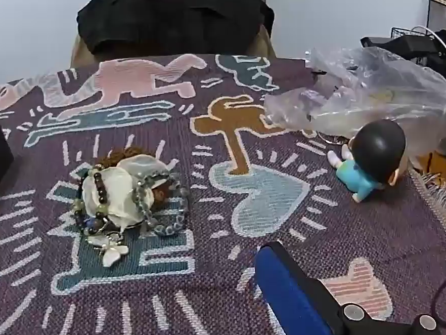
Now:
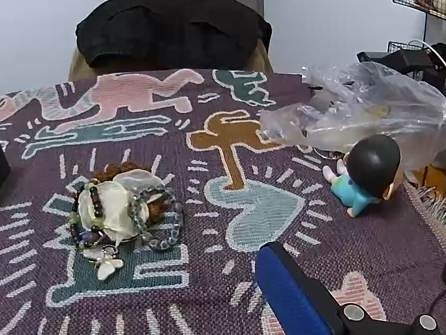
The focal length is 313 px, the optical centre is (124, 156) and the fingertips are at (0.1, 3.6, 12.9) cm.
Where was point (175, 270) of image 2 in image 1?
[180, 256]
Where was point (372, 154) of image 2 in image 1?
[377, 140]
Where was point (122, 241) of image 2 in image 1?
[127, 227]
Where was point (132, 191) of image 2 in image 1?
[136, 177]
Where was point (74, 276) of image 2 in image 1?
[79, 263]
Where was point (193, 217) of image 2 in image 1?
[198, 202]
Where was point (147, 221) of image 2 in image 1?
[152, 207]
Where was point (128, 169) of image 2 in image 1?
[132, 155]
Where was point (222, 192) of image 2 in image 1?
[227, 177]
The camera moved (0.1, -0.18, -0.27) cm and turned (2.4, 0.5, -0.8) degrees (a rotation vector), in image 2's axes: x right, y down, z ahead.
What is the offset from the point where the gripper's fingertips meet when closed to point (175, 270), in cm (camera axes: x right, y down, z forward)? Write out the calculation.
Same point in image 1: (180, 256)
Lens distortion: small
With the camera's turn undone = (180, 256) rotated by (-2.4, -0.5, 0.8) degrees = (176, 271)
Shift in x = 176 - 175 = 1 px, too small to triangulate
Estimated depth ≈ 26.0 cm
Right of the camera ≈ 4.5 cm
Down from the camera ≈ 10.1 cm
Offset = (right, down, depth) - fingertips = (4.5, 10.1, 26.0) - (0.1, 3.6, 12.9) = (4.4, 6.5, 13.1) cm
Would the fingertips close on that exact spot? no
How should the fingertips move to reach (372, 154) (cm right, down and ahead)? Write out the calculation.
Same point in image 1: (377, 140)
Lens distortion: too large to triangulate
Estimated depth ≈ 22.9 cm
Right of the camera ≈ 23.8 cm
Down from the camera ≈ -0.2 cm
Offset = (right, down, depth) - fingertips = (23.8, -0.2, 22.9) - (0.1, 3.6, 12.9) = (23.7, -3.8, 10.0) cm
Would the fingertips close on that exact spot? no
